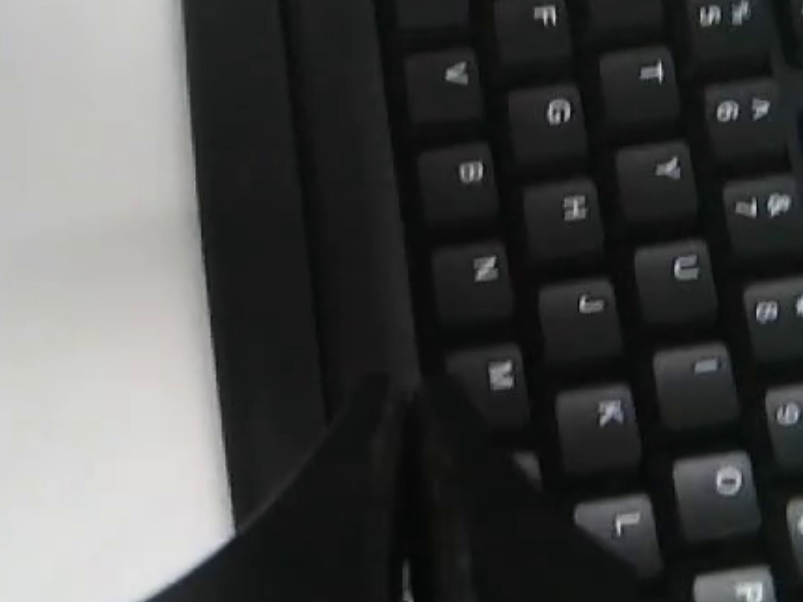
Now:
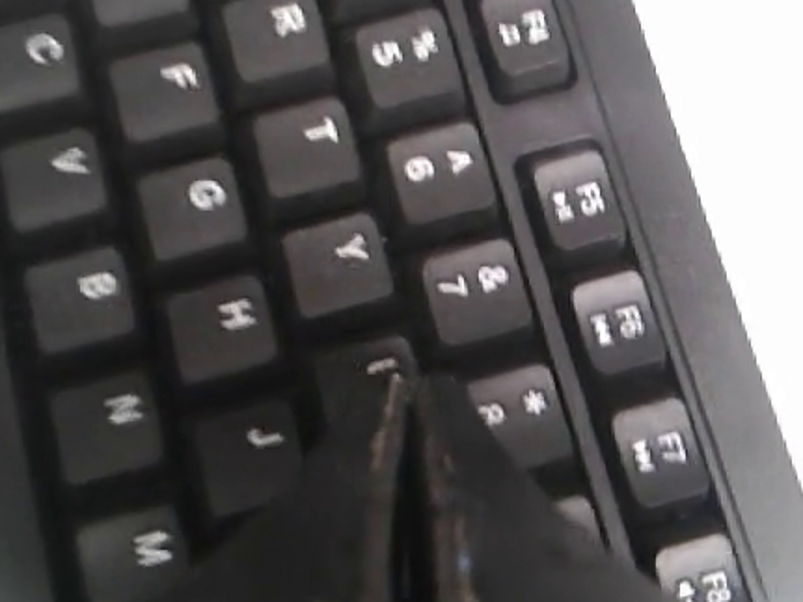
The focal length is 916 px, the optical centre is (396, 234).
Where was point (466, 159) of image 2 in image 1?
[766, 107]
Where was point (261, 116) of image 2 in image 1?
[607, 56]
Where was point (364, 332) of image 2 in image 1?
[669, 235]
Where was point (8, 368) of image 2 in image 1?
[401, 226]
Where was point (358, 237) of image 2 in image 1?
[675, 159]
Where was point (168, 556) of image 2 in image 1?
[511, 385]
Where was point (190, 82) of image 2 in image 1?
[553, 22]
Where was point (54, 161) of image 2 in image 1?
[446, 71]
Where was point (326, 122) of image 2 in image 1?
[657, 63]
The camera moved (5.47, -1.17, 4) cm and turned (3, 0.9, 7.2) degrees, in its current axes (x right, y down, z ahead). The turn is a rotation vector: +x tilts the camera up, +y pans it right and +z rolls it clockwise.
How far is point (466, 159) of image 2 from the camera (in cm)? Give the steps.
Same point in image 1: (766, 107)
Lens distortion: small
With the camera's turn undone = (766, 107) rotated by (-3, -0.9, -7.2) degrees = (731, 112)
Shift in x = 731 - 466 = 265 px
Pixels from centre = 731 - 396 = 335 px
Depth = (focal length * move right - pixels from centre * move ahead) / shift = (916 * 5.47 - 335 * 4) / 265 = (5010.52 - 1340) / 265 = 3670.52 / 265 = 13.9 cm
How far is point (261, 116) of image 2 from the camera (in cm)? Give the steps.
Same point in image 1: (607, 56)
Lens distortion: small
With the camera's turn undone = (607, 56) rotated by (-3, -0.9, -7.2) degrees = (569, 82)
Shift in x = 569 - 261 = 308 px
Pixels from centre = 569 - 396 = 173 px
Depth = (focal length * move right - pixels from centre * move ahead) / shift = (916 * 5.47 - 173 * 4) / 308 = (5010.52 - 692) / 308 = 4318.52 / 308 = 14.0 cm
